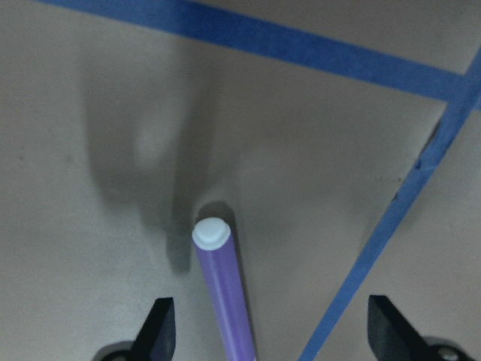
To line the gripper up with the purple pen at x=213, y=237, it needs to move 24 millimeters to the left.
In tool coordinates, the vertical delta from the gripper's pointing axis to the purple pen is 38 millimeters up.
